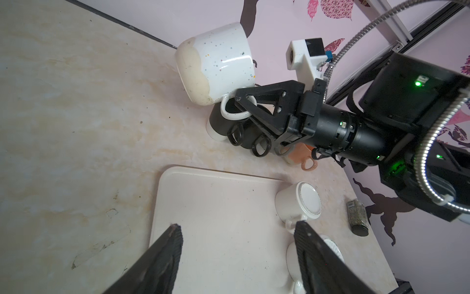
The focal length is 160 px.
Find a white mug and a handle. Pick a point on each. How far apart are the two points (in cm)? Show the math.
White mug: pixel (297, 202), depth: about 37.3 cm
Handle: pixel (289, 222), depth: about 39.7 cm
Offset in the image plane: about 5.3 cm
Depth offset = 39.7 - 37.3 = 2.4 cm
Distance = sqrt(offset in the image plane^2 + depth offset^2) = sqrt(5.3^2 + 2.4^2) = 5.8 cm
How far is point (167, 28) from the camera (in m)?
0.533
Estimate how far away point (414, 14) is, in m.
0.604
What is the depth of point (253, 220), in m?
0.377
